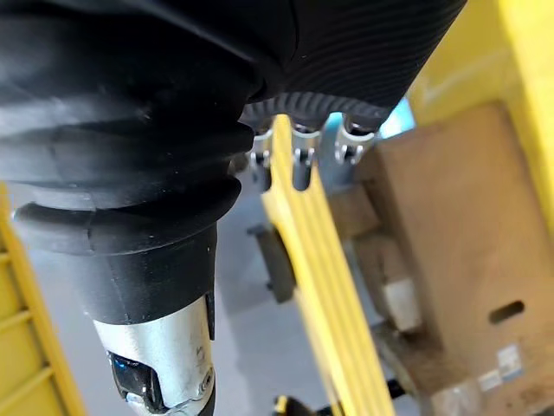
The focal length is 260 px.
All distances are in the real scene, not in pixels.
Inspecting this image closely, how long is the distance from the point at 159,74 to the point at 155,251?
39mm

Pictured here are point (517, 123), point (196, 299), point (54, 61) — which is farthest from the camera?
point (517, 123)

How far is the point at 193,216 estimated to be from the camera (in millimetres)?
60

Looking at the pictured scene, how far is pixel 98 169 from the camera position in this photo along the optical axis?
1.83 inches

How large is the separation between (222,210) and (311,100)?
5.1cm

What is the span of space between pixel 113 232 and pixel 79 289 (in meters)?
0.03

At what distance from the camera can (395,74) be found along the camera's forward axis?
0.260ft

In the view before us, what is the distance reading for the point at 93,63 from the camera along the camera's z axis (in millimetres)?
38

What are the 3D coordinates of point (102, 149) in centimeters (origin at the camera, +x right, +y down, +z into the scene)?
(-2.9, -1.2, 4.5)

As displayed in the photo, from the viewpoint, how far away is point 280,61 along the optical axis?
0.199 ft

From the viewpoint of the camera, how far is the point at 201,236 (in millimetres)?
70

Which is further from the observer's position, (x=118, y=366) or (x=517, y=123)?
(x=517, y=123)

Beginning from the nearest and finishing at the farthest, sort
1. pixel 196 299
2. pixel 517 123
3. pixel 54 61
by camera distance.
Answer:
pixel 54 61
pixel 196 299
pixel 517 123

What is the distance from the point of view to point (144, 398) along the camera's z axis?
0.09 m

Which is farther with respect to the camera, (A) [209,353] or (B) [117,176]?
(A) [209,353]

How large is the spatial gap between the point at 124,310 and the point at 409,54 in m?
0.10

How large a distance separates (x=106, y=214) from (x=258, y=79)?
0.04 metres

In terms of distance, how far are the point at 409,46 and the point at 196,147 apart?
6.3 cm

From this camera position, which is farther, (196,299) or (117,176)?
(196,299)

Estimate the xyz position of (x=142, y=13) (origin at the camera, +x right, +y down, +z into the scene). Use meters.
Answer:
(-0.019, -0.031, 0.039)

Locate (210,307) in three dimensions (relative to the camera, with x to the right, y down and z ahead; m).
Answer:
(-0.020, 0.029, 0.086)

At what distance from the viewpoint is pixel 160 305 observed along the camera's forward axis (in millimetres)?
72

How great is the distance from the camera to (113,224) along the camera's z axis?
5.3 cm
